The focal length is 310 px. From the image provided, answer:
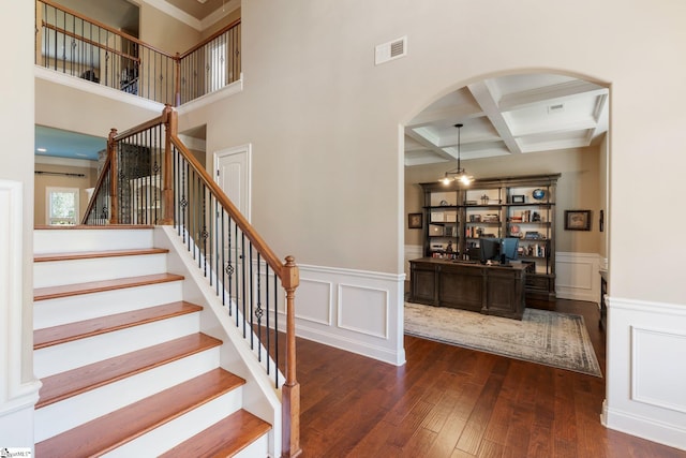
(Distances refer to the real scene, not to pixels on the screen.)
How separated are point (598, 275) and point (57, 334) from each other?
7.68 m

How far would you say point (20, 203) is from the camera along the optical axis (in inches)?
41.7

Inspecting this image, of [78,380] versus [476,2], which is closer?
[78,380]

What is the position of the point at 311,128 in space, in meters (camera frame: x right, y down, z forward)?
(-0.38, -1.22, 3.79)

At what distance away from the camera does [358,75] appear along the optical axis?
3441mm

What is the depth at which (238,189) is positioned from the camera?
182 inches

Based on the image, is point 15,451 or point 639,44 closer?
point 15,451

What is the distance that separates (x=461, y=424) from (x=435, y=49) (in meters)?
3.16

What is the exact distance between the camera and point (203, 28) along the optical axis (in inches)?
290

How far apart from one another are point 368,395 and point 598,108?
16.6 ft

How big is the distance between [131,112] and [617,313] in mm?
7331

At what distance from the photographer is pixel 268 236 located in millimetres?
4230

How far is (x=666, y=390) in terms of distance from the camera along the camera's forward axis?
2.07m

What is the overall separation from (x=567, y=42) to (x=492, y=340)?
3108 millimetres

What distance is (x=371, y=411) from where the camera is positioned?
2.39m

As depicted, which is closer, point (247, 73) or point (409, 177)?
point (247, 73)

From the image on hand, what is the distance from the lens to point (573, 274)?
6.20 meters

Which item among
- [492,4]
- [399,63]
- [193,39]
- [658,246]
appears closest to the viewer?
[658,246]

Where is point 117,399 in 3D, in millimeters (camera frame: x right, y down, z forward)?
(-1191, 900, 1658)

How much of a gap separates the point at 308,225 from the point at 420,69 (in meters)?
2.08

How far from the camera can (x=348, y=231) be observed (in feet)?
11.6

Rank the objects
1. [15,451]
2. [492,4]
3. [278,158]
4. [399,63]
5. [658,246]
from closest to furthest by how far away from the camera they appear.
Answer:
[15,451], [658,246], [492,4], [399,63], [278,158]

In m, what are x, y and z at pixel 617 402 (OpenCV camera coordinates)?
(1.92, 1.21, 2.19)
